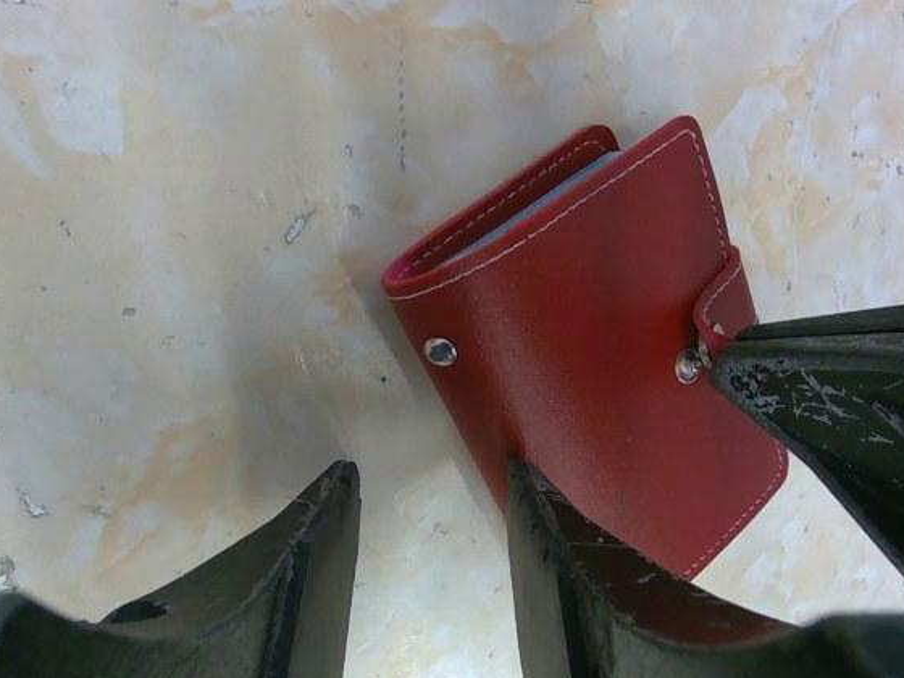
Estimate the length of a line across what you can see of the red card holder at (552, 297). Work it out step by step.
Physical size ≈ 10.6 cm
Edge pixels: (522, 173), (720, 547)
Size in pixels = sqrt((720 - 522)^2 + (547 - 173)^2) = 423 px
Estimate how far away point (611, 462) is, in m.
0.16
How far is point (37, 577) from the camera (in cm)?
13.1
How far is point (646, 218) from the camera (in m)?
0.15
